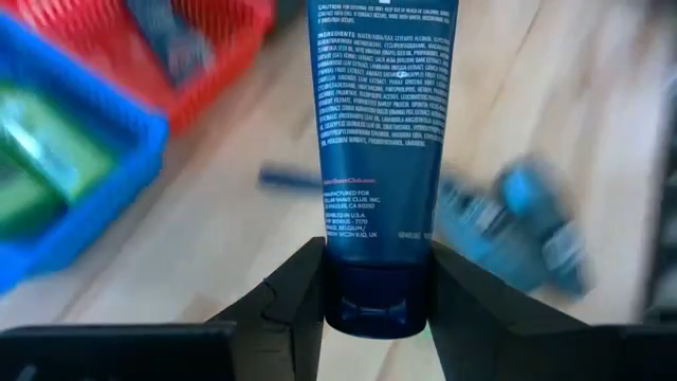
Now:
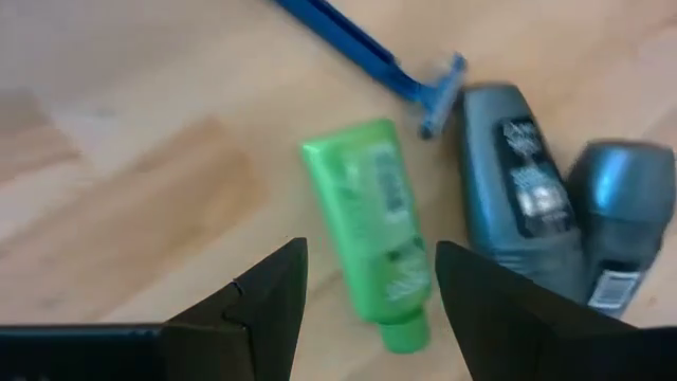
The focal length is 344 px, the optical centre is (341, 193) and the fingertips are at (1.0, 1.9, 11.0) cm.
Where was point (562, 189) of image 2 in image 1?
[494, 204]
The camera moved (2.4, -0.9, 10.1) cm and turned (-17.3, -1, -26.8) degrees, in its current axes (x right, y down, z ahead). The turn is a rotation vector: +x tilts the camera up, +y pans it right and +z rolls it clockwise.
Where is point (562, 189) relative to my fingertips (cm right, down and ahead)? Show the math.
Match in image 1: (494, 204)
Lens distortion: small
Corrected for the turn = (494, 204) rotated by (17.3, 1, 26.8) degrees = (504, 173)
Disparity in x = 504 - 562 = -58 px
Pixels from centre = 504 - 341 = 163 px
Depth = (focal length · move right - pixels from centre · move ahead) / disparity = (344 · 2.4 - 163 · 10.1) / (-58) = (825.6 - 1646.3) / (-58) = -820.7 / (-58) = 14.2 cm
Right of the camera = (x - centre x) · depth / focal length = (562 - 341) · 14.2 / 344 = 9.1 cm
Down from the camera = (y - centre y) · depth / focal length = (189 - 193) · 14.2 / 344 = -0.2 cm
From the fingertips = (right, down, depth) - fingertips = (9.1, -0.2, 14.2) - (1.0, 1.9, 11.0) = (8.1, -2.1, 3.2) cm
Between the fingers? no
